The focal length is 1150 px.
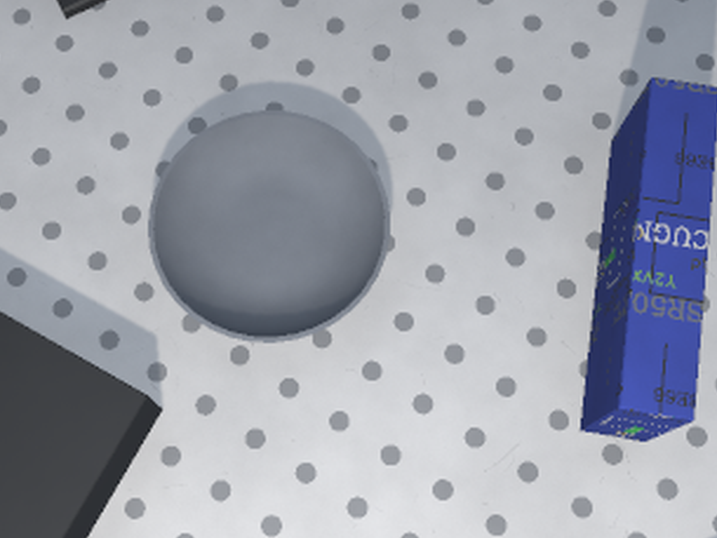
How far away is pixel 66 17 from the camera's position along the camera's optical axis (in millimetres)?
693

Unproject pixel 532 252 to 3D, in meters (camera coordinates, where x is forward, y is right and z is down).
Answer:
(0.664, 0.099, -0.010)

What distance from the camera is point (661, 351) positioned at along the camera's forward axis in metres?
0.557

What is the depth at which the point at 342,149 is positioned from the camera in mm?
652

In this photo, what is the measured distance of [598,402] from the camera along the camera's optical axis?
60.0cm

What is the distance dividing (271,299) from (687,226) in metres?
0.227

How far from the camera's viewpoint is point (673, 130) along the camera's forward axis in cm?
58.5

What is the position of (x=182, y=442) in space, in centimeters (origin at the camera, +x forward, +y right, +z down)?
(63.4, -9.7, 9.5)

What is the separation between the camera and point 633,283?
565 mm

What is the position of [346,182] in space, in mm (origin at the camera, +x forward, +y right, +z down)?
(658, -7, -50)

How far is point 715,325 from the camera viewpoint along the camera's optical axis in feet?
2.151

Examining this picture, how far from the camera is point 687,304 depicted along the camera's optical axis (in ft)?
1.846

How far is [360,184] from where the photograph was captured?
0.652m
